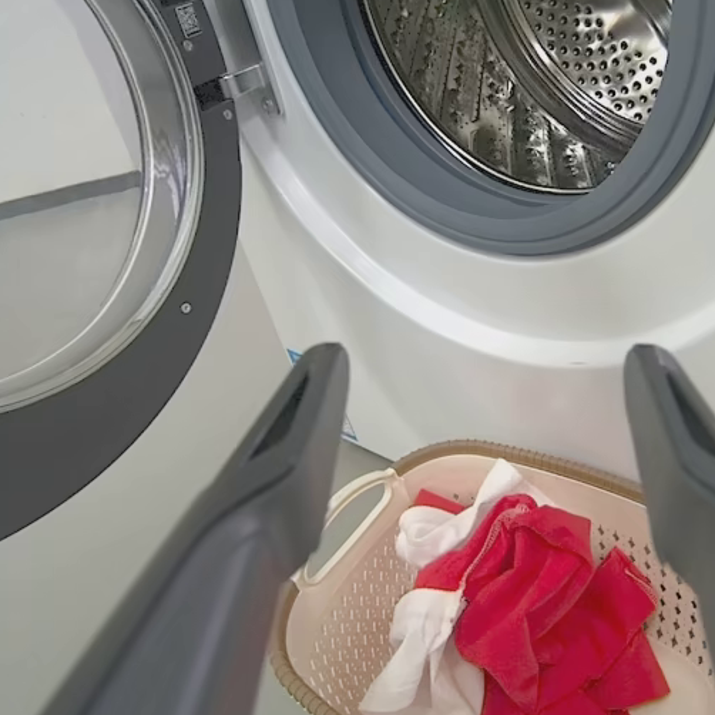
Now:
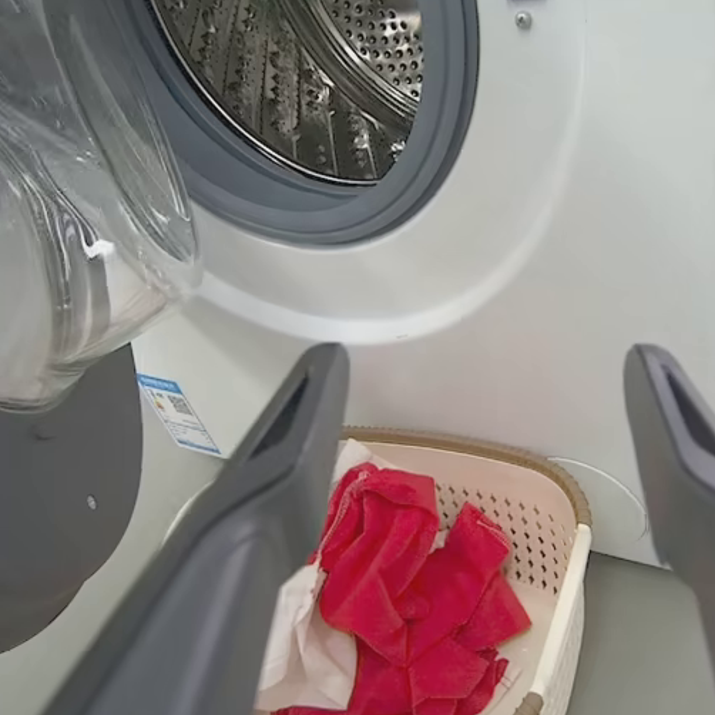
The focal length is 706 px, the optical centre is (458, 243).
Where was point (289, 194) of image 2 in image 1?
[473, 195]
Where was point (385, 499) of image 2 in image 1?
[539, 537]
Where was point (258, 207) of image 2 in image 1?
[440, 204]
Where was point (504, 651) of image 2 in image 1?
out of view
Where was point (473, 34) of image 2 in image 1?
out of view
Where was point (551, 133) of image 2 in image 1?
out of view
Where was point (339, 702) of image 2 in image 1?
out of view
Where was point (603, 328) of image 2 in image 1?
out of view
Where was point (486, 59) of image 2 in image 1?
out of view
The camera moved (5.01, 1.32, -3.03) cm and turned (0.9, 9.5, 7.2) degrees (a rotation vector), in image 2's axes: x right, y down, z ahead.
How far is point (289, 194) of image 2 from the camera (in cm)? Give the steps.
Same point in image 1: (473, 195)
Lens distortion: small
Corrected for the turn = (473, 195) rotated by (-0.9, -9.5, -7.2) degrees = (350, 212)
Disparity in x = 350 − 289 = 61 px
Pixels from centre = 350 − 458 = -108 px
Depth = (focal length × move right − pixels from centre × move ahead) / disparity = (706 × 5.01 − (-108) × (-3.03)) / 61 = (3537.06 − 327.24) / 61 = 3209.82 / 61 = 52.6 cm
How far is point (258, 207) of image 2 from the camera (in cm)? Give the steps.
Same point in image 1: (440, 204)
Lens distortion: small
Corrected for the turn = (440, 204) rotated by (-0.9, -9.5, -7.2) degrees = (317, 225)
Disparity in x = 317 − 258 = 59 px
Pixels from centre = 317 − 458 = -141 px
Depth = (focal length × move right − pixels from centre × move ahead) / disparity = (706 × 5.01 − (-141) × (-3.03)) / 59 = (3537.06 − 427.23) / 59 = 3109.83 / 59 = 52.7 cm
